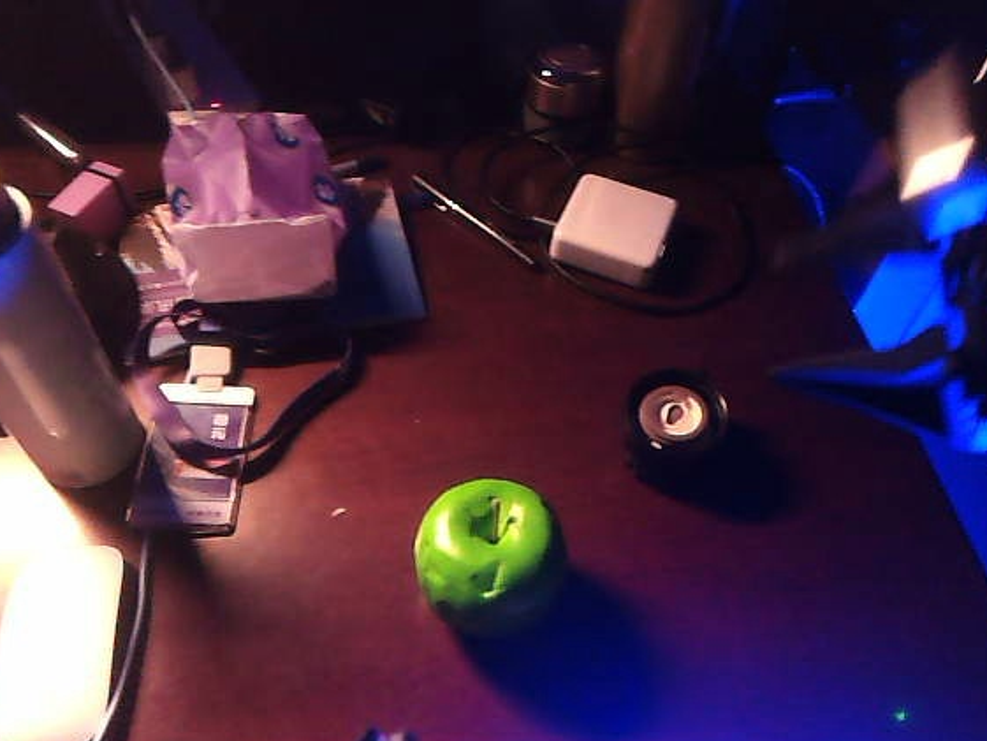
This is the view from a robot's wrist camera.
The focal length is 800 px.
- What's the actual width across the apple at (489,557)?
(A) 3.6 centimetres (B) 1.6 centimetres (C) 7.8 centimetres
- C
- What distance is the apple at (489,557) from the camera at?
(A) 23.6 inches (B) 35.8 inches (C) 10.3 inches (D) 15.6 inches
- D
